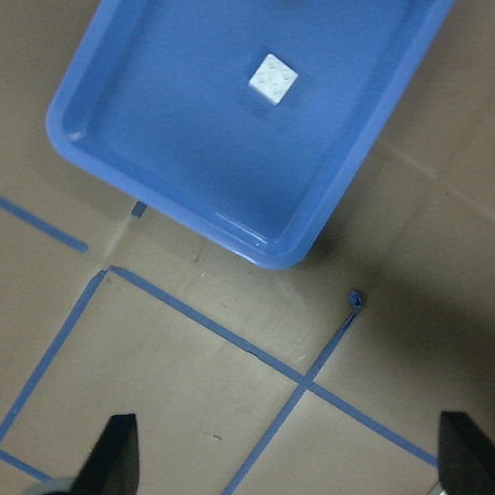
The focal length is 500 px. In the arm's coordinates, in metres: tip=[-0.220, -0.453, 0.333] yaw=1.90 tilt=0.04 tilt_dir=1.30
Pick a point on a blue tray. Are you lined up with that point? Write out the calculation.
Blue tray: pixel (156, 109)
Spot straight below the gripper: (256, 257)
Offset right in the picture ≈ -0.090 m
Offset up in the picture ≈ 0.138 m
Picture right, in the arm's axes = (cos(yaw), sin(yaw)) = (cos(1.90), sin(1.90)) = (-0.323, 0.946)
Picture up, in the arm's axes = (-sin(yaw), cos(yaw)) = (-0.946, -0.323)
Move = offset right * picture right + offset up * picture up = -0.090 * (-0.323, 0.946) + 0.138 * (-0.946, -0.323) = (-0.101, -0.130) m
Target = tip + move = (-0.220, -0.453) + (-0.101, -0.130) = (-0.321, -0.583) m
Length of the move = sqrt((-0.101)^2 + (-0.130)^2) = 0.165 m
Lined up (within 0.02 m)? 0.165 >= 0.02, so no
